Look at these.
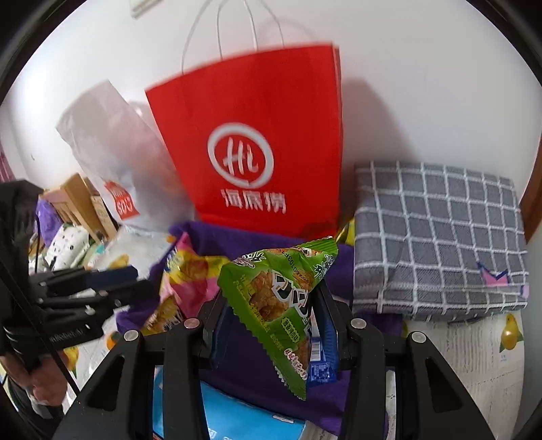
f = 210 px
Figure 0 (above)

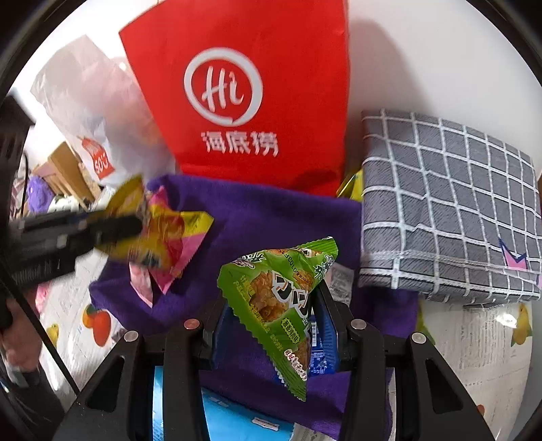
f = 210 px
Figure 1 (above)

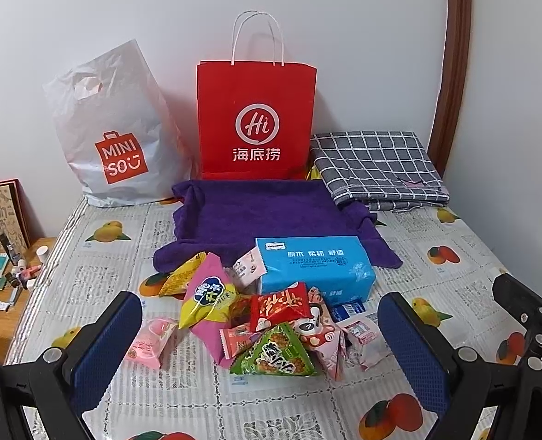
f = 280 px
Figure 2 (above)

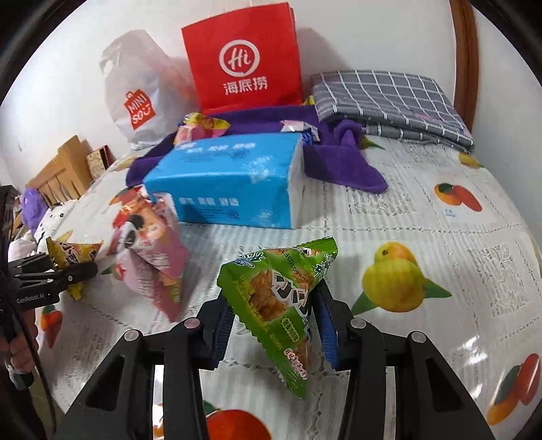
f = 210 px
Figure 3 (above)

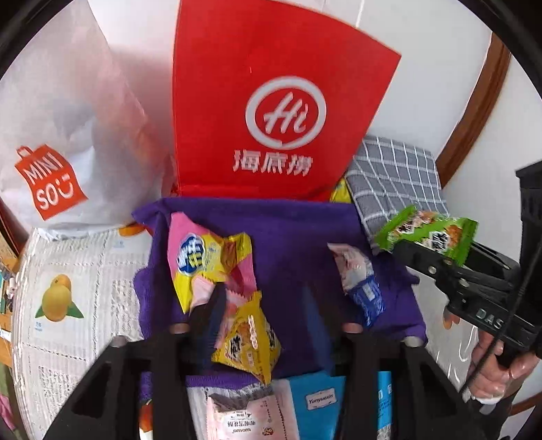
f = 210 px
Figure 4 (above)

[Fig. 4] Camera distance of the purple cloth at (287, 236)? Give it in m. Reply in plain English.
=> Estimated at 0.283 m.
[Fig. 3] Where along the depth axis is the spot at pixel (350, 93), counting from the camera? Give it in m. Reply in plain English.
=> It's 0.321 m away.
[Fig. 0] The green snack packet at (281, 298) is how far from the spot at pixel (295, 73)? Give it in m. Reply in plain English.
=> 0.175 m
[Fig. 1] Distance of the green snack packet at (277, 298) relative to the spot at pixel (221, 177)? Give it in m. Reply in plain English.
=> It comes to 0.210 m.
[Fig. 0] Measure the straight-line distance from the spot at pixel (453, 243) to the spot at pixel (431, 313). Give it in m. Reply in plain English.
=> roughly 0.108 m
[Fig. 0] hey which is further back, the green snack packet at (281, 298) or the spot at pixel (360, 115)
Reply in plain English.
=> The spot at pixel (360, 115) lies farther out.
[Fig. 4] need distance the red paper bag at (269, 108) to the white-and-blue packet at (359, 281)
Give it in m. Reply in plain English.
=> That's roughly 0.224 m.
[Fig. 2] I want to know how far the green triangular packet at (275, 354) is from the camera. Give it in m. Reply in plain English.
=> About 0.258 m from the camera.
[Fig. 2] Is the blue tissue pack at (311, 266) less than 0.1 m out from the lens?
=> nope
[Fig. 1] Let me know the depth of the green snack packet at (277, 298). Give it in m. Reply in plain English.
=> It's roughly 0.085 m from the lens.
